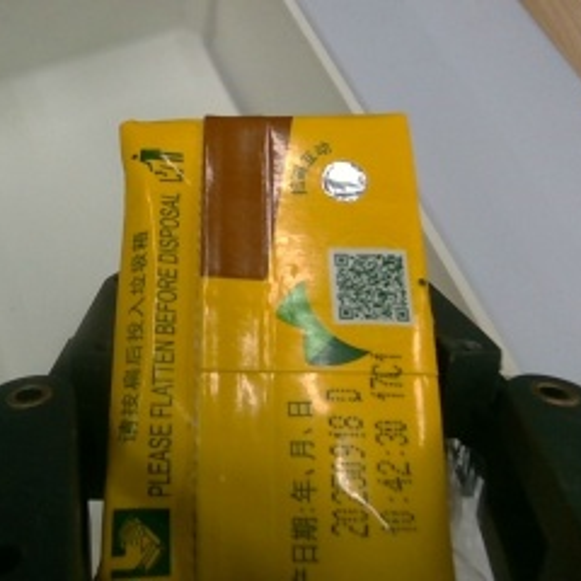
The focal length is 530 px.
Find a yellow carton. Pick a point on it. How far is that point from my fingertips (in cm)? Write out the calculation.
Where the fingertips would meet: at (273, 320), depth ≈ 11.2 cm
Yellow carton: at (284, 410), depth ≈ 7.1 cm
Ahead = object depth − fingertip depth = 7.1 − 11.2 = -4.1 cm
Right of the fingertips ≈ -0.2 cm
Down from the fingertips ≈ 1.0 cm
Straight-line distance = √(ahead² + right² + down²) = √((-4.1)² + (-0.2)² + 1.0²) = 4.2 cm
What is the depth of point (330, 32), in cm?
34.1
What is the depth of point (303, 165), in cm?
8.1
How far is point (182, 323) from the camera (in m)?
0.076
